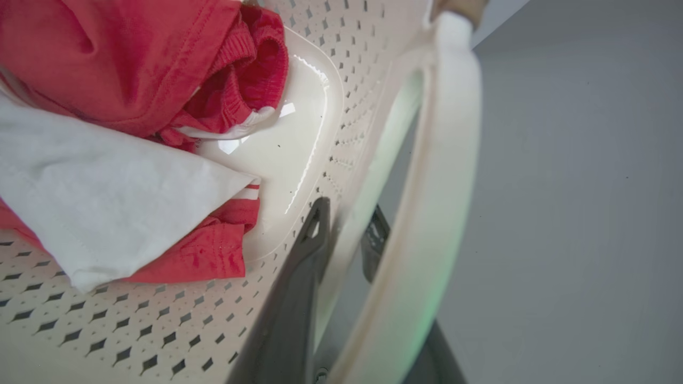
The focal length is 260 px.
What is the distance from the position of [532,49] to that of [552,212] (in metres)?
0.30

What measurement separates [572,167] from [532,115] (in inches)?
4.60

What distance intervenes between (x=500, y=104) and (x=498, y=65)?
7.1 cm

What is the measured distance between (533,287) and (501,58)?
399 millimetres

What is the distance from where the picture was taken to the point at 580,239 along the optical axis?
0.45m

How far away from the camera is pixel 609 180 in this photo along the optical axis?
46.6 centimetres

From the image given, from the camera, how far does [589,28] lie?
1.575ft

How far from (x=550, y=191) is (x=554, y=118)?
136 mm

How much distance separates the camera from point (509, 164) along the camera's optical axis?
44.6cm

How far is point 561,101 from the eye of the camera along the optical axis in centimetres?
47.1

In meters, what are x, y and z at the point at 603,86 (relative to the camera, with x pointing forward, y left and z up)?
(0.479, -0.502, 0.198)

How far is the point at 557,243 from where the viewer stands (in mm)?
443

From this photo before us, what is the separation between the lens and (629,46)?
1.593ft

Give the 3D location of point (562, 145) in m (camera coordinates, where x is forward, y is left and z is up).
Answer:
(0.461, -0.398, 0.081)

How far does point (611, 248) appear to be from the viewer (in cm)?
45.4

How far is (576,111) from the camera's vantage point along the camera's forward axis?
0.47 m

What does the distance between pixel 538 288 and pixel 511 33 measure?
0.45m

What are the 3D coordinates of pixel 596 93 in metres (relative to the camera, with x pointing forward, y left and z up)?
(0.477, -0.486, 0.185)
